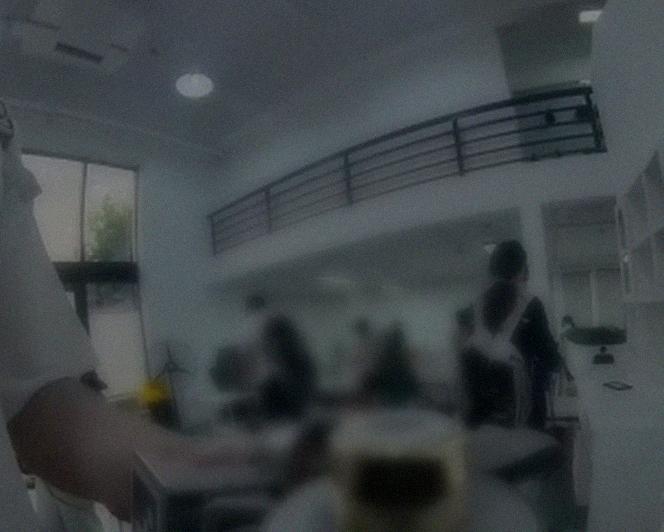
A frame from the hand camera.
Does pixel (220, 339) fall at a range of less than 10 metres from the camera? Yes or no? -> Yes.
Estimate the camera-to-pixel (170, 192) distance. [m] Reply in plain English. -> Roughly 5.81 metres.
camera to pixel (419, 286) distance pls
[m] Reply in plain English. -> It's roughly 5.69 metres from the lens.
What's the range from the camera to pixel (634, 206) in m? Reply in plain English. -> It's 1.33 metres away.
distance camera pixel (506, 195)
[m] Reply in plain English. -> Close to 3.25 metres.
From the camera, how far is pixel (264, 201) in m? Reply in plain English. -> Somewhere near 5.53 metres.
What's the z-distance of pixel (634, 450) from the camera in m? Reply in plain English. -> The camera is 0.78 metres from pixel (634, 450).
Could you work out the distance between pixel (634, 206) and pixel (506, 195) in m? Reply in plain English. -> Approximately 1.97 metres.
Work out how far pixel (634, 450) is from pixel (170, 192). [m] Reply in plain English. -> roughly 6.68 metres
